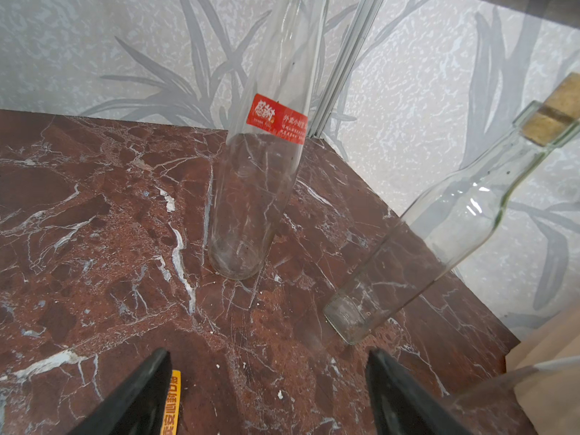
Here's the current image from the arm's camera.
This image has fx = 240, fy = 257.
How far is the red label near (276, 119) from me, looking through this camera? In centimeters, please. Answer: I'd say 18.1 cm.
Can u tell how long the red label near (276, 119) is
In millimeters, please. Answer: I'd say 46 mm.
